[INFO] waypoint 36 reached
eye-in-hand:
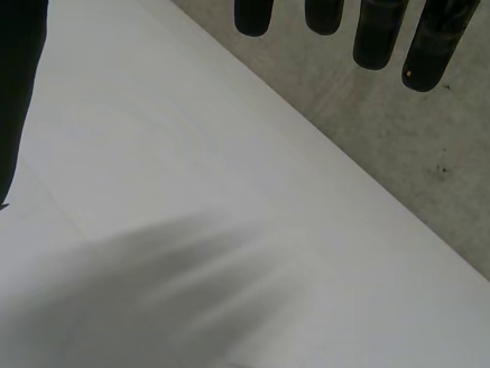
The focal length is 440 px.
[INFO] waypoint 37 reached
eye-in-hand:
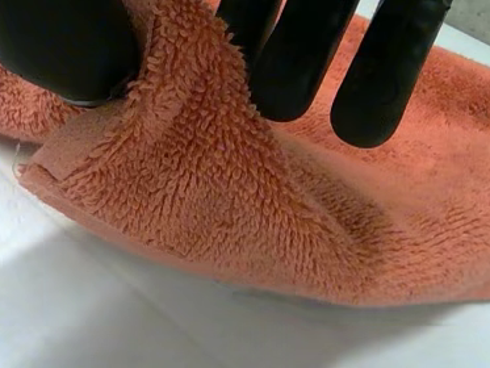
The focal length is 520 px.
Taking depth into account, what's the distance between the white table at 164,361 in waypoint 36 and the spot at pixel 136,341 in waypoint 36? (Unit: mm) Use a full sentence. The vector from the white table at 164,361 in waypoint 36 to the spot at pixel 136,341 in waypoint 36 has a length of 15 mm.
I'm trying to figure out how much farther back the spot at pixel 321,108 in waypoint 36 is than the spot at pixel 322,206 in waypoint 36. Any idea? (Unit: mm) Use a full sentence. The depth of the spot at pixel 321,108 in waypoint 36 minus the depth of the spot at pixel 322,206 in waypoint 36 comes out to 274 mm.
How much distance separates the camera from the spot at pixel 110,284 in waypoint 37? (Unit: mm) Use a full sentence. The spot at pixel 110,284 in waypoint 37 lies at roughly 157 mm from the camera.
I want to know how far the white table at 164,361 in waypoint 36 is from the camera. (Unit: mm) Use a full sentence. Measured from the camera, the white table at 164,361 in waypoint 36 is 199 mm away.
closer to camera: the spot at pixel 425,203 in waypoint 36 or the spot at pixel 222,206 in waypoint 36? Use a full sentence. Of the spot at pixel 425,203 in waypoint 36 and the spot at pixel 222,206 in waypoint 36, the shallower in depth is the spot at pixel 222,206 in waypoint 36.
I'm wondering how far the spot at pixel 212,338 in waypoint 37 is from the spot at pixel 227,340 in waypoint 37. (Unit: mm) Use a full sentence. The spot at pixel 227,340 in waypoint 37 and the spot at pixel 212,338 in waypoint 37 are 5 mm apart.
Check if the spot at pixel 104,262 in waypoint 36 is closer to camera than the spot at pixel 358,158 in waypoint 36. yes
